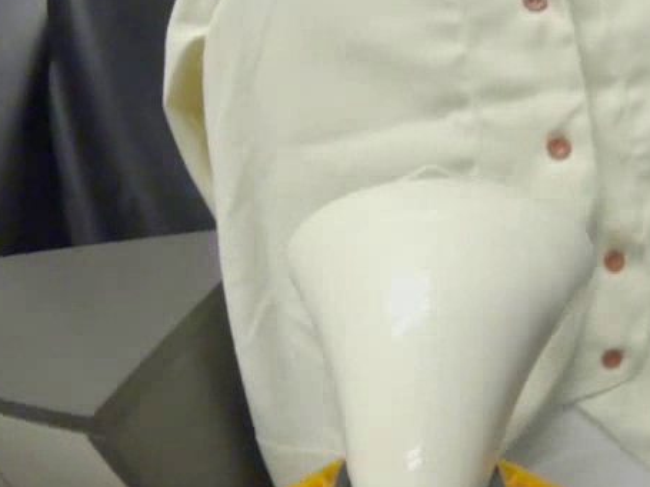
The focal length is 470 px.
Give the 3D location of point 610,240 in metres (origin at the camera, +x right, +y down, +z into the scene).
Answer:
(0.162, -0.004, 0.232)

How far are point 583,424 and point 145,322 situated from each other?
0.303 m

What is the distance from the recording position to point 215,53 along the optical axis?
0.868ft

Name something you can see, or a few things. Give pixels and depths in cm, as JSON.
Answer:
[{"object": "hanging shirt", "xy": [415, 27], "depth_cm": 22.9}]

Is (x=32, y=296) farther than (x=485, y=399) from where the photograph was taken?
Yes

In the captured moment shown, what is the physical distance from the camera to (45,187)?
675 millimetres

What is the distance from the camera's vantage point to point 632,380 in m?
0.245

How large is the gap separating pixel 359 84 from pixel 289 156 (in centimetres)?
6.0

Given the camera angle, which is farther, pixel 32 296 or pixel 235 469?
pixel 32 296

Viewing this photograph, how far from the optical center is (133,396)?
226 mm

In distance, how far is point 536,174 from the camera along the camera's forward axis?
0.230 metres

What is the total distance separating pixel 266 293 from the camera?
0.288 m

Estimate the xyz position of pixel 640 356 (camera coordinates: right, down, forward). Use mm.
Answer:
(197, 81, 239)

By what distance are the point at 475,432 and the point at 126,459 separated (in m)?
0.190

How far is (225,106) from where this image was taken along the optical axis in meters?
0.271

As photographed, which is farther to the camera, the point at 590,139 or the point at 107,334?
the point at 107,334

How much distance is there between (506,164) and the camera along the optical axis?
233 mm

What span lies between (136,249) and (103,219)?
0.323m
